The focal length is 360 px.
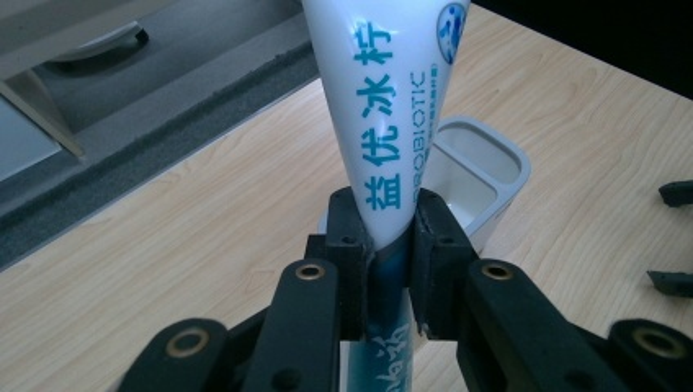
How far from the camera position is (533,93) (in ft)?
1.421

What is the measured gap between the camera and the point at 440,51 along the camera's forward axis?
0.231 feet

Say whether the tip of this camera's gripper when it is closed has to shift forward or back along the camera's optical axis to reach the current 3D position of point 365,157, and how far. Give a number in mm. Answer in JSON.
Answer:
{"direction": "back", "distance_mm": 34}

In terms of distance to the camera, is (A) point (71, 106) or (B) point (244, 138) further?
(A) point (71, 106)

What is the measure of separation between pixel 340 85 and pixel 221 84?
4.854ft

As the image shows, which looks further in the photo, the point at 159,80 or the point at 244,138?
the point at 159,80

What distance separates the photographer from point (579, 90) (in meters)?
0.430

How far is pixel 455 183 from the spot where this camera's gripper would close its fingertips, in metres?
0.170

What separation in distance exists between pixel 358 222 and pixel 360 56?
0.124 ft

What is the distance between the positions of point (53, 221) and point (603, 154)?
4.646ft

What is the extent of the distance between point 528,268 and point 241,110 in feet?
3.979

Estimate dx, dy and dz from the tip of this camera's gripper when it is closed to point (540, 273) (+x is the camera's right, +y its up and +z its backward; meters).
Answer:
(0.162, -0.061, -0.200)

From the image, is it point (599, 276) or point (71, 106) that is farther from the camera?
point (71, 106)

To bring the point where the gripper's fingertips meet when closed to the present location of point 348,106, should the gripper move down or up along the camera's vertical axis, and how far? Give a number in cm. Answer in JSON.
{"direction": "up", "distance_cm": 2.6}

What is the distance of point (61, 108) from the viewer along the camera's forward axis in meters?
1.397

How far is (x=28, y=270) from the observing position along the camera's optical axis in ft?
1.164

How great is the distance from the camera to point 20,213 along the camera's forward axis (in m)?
1.134

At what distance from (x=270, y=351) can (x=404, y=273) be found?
4.9 cm

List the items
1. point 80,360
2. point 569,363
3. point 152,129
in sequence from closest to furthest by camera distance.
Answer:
point 569,363
point 80,360
point 152,129

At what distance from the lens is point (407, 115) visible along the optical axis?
0.074 m

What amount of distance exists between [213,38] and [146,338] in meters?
1.568

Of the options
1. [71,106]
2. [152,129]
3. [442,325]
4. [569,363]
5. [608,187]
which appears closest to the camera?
[569,363]

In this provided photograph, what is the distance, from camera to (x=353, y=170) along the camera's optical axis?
3.27 inches

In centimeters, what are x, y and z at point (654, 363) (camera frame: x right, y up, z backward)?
(4.6, -2.5, -5.3)

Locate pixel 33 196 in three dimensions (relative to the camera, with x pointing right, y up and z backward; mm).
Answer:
(-1038, -2, -1165)

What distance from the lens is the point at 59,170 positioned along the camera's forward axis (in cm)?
121.7

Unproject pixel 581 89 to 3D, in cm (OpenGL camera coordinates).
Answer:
(28.8, 13.2, -43.3)
